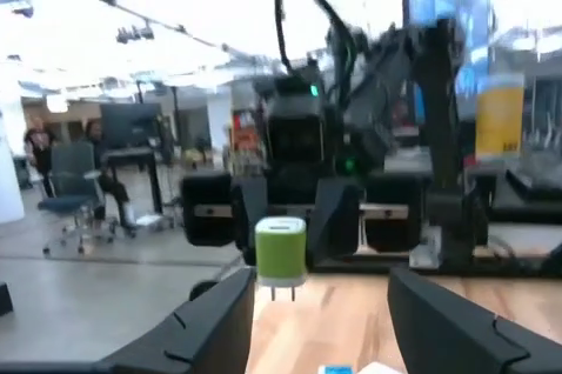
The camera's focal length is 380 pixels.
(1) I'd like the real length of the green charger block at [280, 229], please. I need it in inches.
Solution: 1.6 inches
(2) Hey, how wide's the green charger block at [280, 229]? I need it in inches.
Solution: 1.1 inches
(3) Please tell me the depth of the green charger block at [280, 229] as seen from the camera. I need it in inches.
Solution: 8.2 inches
